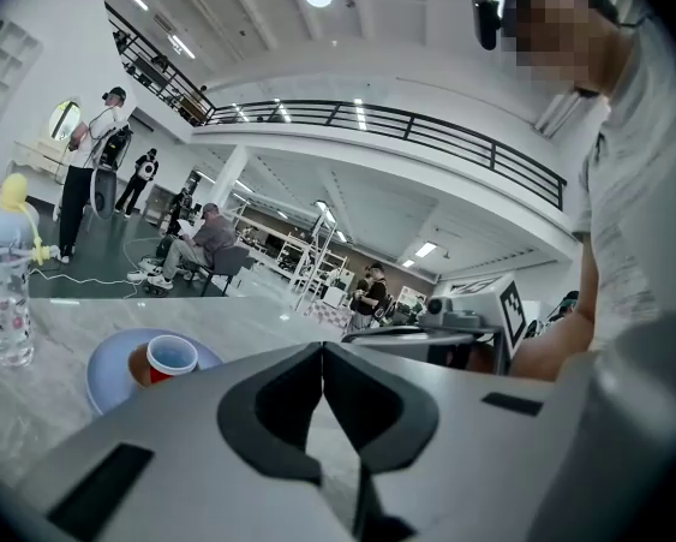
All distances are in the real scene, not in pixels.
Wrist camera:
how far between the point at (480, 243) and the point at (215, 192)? about 4.92 m
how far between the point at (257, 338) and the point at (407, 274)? about 5.20 m
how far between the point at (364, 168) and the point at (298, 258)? about 1.47 m
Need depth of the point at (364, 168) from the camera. about 2.09 m
